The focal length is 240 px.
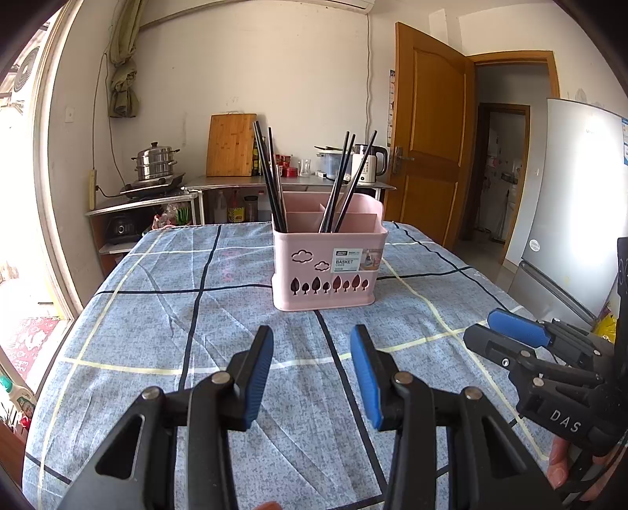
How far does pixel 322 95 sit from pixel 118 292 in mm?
1703

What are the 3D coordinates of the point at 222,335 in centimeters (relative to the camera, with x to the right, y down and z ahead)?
(-10.3, 7.7, 26.4)

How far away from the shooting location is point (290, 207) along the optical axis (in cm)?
34.3

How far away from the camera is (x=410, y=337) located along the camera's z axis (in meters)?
0.278

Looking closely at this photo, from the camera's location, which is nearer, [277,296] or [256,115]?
[277,296]

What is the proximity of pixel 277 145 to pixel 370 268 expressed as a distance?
1474mm

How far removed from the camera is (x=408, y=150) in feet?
4.409

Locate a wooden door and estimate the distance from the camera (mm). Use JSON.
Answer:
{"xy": [428, 133], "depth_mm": 1311}

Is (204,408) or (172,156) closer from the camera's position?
(204,408)

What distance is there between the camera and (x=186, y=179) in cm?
142.6

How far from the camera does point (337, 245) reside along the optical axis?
291mm

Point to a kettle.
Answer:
[369, 165]

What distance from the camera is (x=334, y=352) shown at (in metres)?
0.256

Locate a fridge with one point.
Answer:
[569, 204]

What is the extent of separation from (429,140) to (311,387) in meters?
1.709

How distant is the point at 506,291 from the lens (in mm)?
1745

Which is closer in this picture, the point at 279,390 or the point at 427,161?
the point at 279,390

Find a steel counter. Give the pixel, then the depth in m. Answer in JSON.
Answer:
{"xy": [291, 183], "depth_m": 1.263}

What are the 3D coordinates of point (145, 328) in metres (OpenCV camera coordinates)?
(-0.214, 0.077, 0.253)

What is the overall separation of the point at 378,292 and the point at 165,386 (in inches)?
12.73

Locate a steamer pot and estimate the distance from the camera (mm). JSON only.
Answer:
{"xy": [155, 163], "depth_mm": 1058}

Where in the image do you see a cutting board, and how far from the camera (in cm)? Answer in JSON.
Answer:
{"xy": [230, 145], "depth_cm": 136.4}

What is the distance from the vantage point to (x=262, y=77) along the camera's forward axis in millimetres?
1228
